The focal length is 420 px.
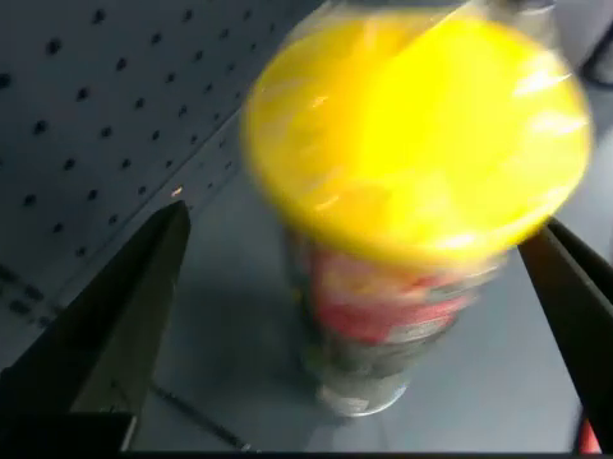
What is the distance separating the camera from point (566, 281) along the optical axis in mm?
97

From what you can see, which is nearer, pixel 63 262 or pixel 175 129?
pixel 63 262

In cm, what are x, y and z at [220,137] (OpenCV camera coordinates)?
(-6.4, -6.8, 31.8)

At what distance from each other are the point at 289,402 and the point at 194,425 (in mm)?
57

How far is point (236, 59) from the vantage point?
29.2 cm

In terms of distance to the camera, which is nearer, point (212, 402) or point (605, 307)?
point (605, 307)

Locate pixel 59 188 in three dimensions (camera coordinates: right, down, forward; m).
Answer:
(-0.124, -0.021, 0.218)

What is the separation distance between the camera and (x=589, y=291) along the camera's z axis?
0.291ft

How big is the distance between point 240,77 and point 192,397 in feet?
0.71

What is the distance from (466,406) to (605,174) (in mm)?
229

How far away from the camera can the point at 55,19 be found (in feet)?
0.59

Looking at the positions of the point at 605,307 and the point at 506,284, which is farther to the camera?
the point at 506,284

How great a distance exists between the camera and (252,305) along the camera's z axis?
286 mm

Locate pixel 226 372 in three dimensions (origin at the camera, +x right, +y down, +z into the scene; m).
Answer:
(-0.049, 0.090, 0.263)

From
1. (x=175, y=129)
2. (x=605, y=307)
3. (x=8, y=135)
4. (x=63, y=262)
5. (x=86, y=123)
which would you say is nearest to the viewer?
(x=605, y=307)

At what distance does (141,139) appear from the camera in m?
0.25

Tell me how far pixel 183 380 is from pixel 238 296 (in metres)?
0.06

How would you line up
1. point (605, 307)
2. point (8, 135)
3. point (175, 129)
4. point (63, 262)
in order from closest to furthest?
point (605, 307)
point (8, 135)
point (63, 262)
point (175, 129)

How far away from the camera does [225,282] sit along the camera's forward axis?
0.29 metres

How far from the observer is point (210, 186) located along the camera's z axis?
0.33 metres

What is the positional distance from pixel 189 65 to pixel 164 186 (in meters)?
0.08

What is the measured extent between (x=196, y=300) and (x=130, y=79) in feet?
0.47

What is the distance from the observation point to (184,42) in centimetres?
24.3
